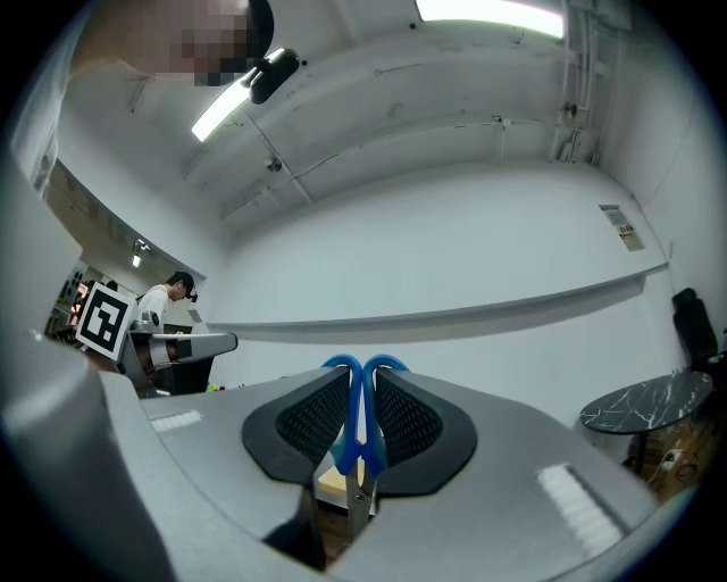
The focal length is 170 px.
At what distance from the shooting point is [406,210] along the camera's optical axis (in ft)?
4.592

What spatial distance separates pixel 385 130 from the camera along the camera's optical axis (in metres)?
1.442

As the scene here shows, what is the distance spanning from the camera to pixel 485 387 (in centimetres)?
79.0

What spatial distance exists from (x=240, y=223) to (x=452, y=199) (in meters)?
2.939

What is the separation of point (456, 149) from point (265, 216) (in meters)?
2.585

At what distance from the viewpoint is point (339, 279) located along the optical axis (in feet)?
4.255

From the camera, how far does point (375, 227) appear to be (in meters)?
1.424

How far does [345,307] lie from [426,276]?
1.886 ft

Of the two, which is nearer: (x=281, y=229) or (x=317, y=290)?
(x=317, y=290)

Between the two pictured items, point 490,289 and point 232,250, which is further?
point 232,250

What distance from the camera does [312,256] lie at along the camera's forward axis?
1.530 m

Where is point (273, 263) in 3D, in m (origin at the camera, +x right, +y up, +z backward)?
(-0.981, 0.233, -1.714)

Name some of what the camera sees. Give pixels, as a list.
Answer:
- blue handles (361, 422)

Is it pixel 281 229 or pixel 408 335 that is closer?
pixel 408 335

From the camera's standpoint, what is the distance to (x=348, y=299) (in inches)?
46.76

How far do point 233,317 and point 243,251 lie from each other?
3.453ft

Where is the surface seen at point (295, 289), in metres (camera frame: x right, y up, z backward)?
(-0.586, -0.039, -1.412)

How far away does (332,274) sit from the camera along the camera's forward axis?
134.5 centimetres
